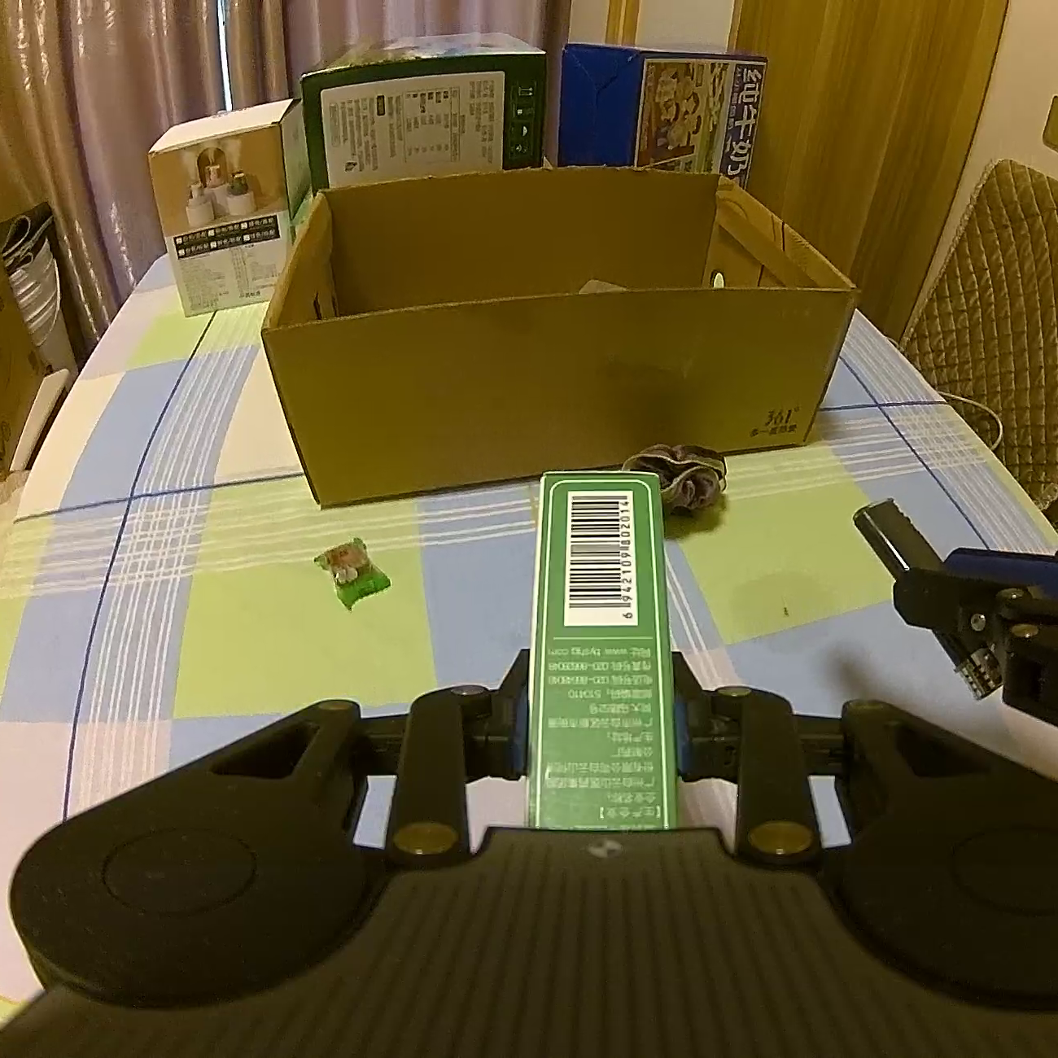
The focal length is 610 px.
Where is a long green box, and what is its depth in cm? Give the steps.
Position in the image: (600, 648)
Endpoints: (531, 651), (669, 651)
Size in the image = 669 − 531 = 138 px
Actual size ≈ 2.9 cm
Depth = focal length × actual size / size in the image = 610 × 2.9 / 138 = 12.8 cm
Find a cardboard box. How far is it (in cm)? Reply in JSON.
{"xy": [437, 343], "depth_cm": 28.5}
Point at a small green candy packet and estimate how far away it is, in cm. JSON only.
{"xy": [356, 574], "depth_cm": 30.6}
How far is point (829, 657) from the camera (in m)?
0.309
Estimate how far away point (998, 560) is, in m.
0.168
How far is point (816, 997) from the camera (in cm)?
3.7
